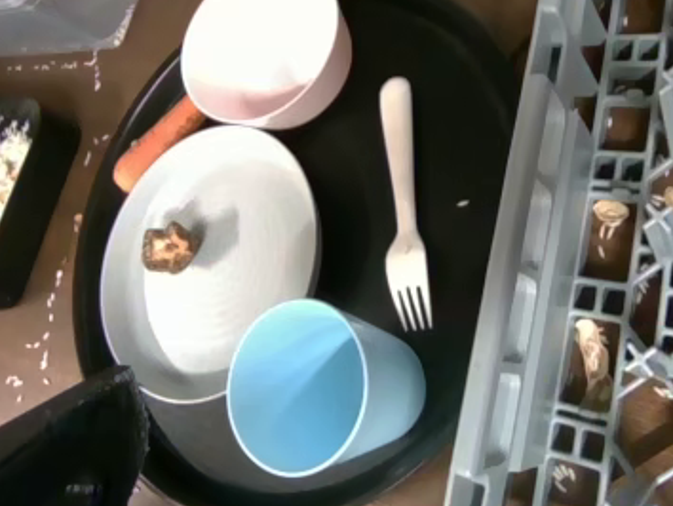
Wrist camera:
Operator: one word, left or right: which side of the carrot is the light-blue cup on in the picture?
Robot: Right.
Operator: Please state whether the light-blue cup is down or up from the carrot in the image frame.
Robot: Down.
